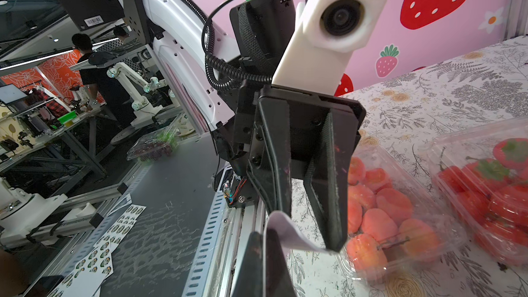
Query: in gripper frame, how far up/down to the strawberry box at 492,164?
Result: Down: 61 mm
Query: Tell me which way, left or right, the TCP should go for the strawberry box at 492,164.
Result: Right
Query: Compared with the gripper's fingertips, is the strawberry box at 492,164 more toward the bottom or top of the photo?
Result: Top
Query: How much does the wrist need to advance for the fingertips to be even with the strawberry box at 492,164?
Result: Approx. 145 mm
